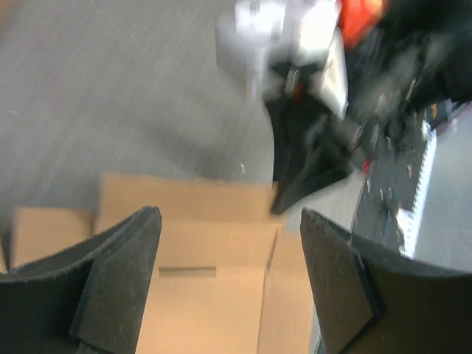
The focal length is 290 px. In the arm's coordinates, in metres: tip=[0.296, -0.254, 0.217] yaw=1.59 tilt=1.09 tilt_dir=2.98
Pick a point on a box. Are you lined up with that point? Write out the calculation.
Box: at (230, 290)
Going straight down, the gripper lands at: (174, 224)
Error right in the picture: about 0.060 m
Error up in the picture: about -0.073 m
Picture right, in the arm's axes = (cos(yaw), sin(yaw)) = (cos(1.59), sin(1.59)) = (-0.019, 1.000)
Picture up, in the arm's axes = (-sin(yaw), cos(yaw)) = (-1.000, -0.019)
Move = error right * picture right + error up * picture up = 0.060 * (-0.019, 1.000) + (-0.073) * (-1.000, -0.019) = (0.072, 0.061) m
Target = tip + move = (0.296, -0.254) + (0.072, 0.061) = (0.368, -0.193) m
Distance to move = sqrt(0.072^2 + 0.061^2) = 0.094 m
Lined up (within 0.02 m)? 0.094 >= 0.02, so no
